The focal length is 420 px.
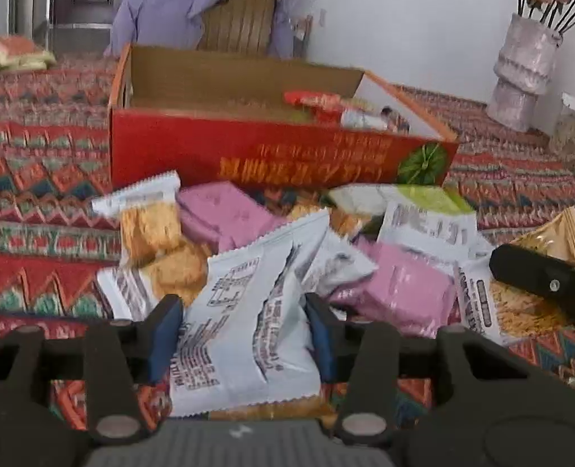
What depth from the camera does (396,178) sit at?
399 mm

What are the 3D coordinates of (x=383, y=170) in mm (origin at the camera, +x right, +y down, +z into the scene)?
(91, -58, 387)

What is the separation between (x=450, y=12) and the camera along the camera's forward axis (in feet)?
3.631

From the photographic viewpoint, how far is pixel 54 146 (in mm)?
355

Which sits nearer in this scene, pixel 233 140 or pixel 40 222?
pixel 40 222

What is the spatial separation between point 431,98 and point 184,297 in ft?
2.528

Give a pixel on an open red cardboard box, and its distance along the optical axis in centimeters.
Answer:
[275, 152], 34.1 centimeters

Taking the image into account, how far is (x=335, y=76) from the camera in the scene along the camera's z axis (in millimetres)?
552

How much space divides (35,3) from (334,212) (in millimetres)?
4310

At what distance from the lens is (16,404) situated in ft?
0.184

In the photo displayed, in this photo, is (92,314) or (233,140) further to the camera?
(233,140)

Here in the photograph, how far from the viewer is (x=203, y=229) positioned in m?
0.274

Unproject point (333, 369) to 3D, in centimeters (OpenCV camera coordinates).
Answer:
(1.2, 3.4, 10.3)

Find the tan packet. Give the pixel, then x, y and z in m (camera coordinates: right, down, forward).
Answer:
[556,236], at (0.131, 0.004, 0.175)

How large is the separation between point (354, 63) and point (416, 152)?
1437mm

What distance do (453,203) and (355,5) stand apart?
5.105 feet

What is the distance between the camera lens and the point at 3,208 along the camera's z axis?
10.52 inches

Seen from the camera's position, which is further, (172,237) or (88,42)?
(88,42)

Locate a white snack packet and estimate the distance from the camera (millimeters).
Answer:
(247, 331), 131 millimeters

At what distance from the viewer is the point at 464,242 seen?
325 millimetres
